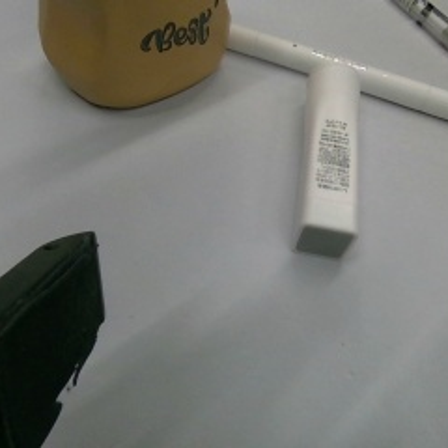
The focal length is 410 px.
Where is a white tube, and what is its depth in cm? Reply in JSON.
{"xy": [325, 232], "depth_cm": 13.7}
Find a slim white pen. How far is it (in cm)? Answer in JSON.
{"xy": [420, 98], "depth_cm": 19.7}
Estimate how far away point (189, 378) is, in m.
0.122
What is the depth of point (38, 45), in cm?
20.4
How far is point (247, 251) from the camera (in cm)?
14.9
